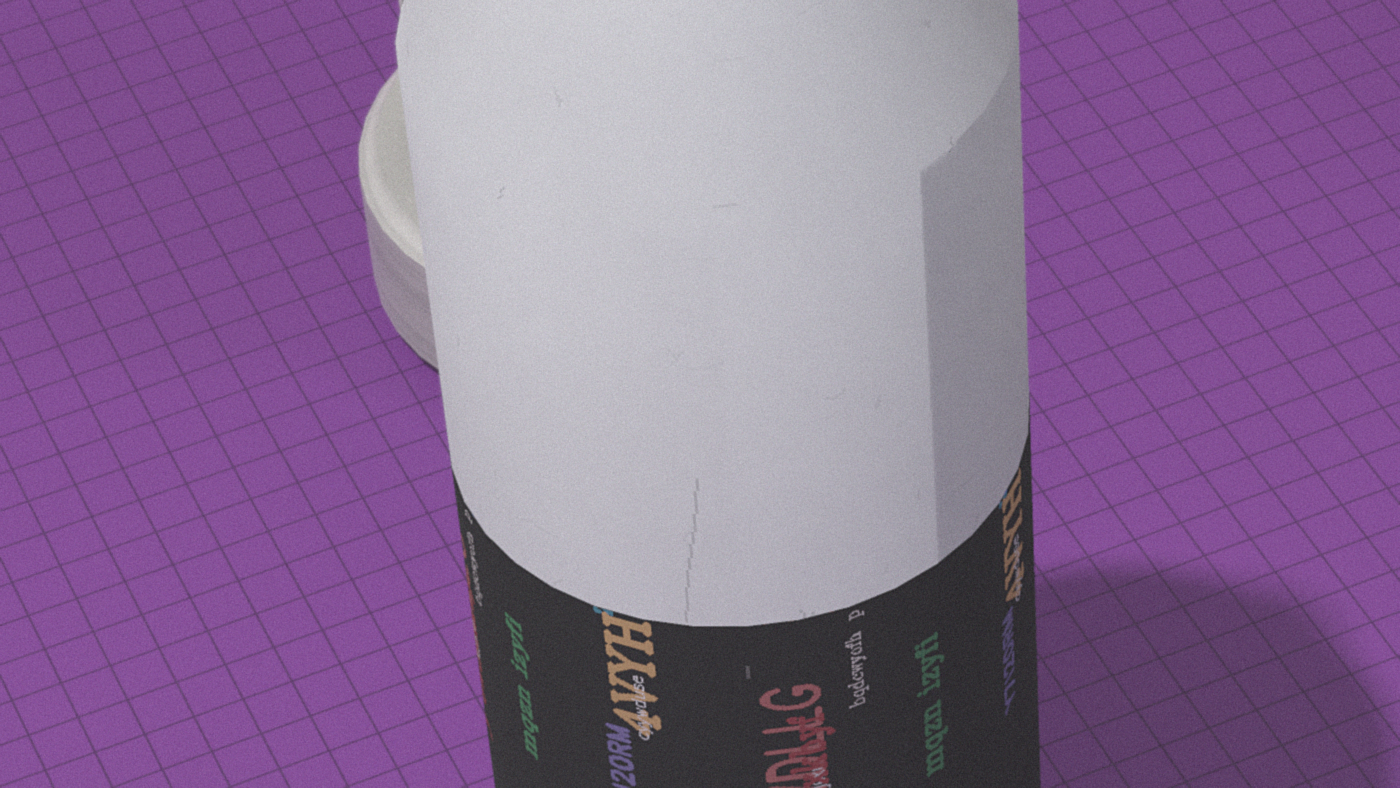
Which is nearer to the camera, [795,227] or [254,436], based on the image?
[795,227]

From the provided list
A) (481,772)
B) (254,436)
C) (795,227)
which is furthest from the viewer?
(254,436)

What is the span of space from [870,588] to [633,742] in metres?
0.048

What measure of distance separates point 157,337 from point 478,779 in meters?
0.138

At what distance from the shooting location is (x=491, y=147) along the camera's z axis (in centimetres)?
72.9

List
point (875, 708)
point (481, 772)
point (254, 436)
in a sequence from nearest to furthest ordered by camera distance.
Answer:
point (875, 708)
point (481, 772)
point (254, 436)

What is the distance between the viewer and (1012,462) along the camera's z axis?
0.790m

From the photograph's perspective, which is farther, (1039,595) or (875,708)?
(1039,595)

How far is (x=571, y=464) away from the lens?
0.760m

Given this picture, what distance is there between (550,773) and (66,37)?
351 millimetres

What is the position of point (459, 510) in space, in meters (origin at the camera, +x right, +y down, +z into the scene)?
(-0.036, 0.018, 0.805)

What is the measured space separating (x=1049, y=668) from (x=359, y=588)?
131mm

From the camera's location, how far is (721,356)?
73.6 centimetres

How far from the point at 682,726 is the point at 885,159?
10.9cm

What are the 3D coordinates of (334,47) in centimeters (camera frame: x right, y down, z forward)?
(-7.6, -7.2, 111.4)

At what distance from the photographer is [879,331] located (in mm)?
742

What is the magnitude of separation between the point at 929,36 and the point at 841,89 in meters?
0.017

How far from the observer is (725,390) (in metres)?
0.741

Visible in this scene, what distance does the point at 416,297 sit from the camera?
1027 mm

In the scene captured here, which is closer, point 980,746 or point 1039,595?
point 980,746

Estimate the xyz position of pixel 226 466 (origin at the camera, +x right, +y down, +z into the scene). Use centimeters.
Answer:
(-9.1, 1.4, 102.7)

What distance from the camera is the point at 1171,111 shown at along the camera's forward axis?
1083 millimetres

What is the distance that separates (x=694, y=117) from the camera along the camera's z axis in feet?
2.349
